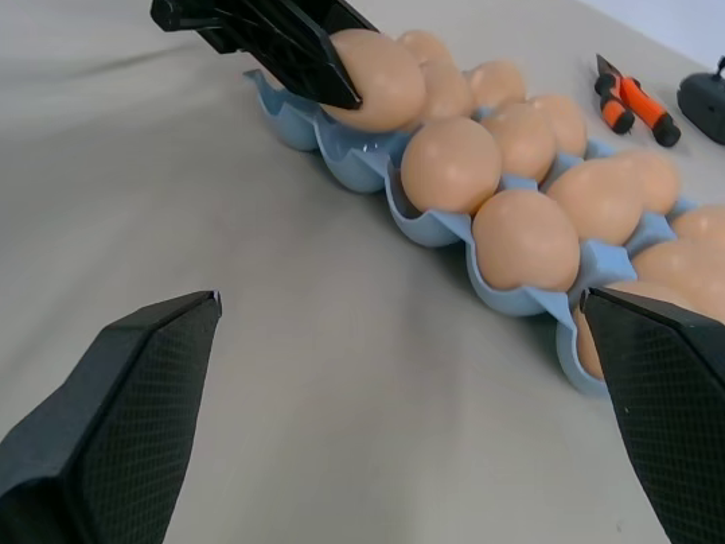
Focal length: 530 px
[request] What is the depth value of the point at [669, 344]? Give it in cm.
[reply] Maybe 7.4cm.
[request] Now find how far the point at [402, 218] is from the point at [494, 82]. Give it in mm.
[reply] Just about 126mm.
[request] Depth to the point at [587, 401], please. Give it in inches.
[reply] Depth: 7.8in.
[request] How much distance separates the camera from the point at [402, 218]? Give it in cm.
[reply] 22.8cm.
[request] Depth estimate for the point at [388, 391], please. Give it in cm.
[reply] Roughly 18.4cm from the viewpoint.
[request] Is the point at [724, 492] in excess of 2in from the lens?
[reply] Yes.
